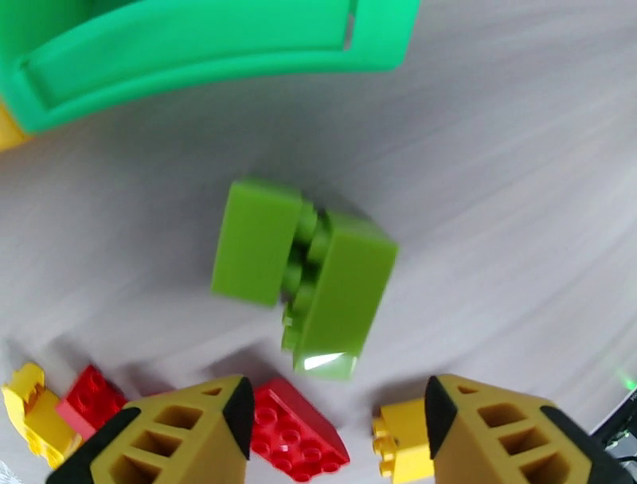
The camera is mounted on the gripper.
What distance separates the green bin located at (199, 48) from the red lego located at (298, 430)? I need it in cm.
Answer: Best guess: 13.3 cm.
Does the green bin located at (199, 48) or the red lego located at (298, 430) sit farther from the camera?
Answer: The red lego lies farther out.
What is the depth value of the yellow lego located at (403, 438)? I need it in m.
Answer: About 0.123 m.
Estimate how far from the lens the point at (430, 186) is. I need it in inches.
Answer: Around 4.6 in.
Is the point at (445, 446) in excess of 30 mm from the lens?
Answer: Yes
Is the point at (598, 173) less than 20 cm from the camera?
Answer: Yes
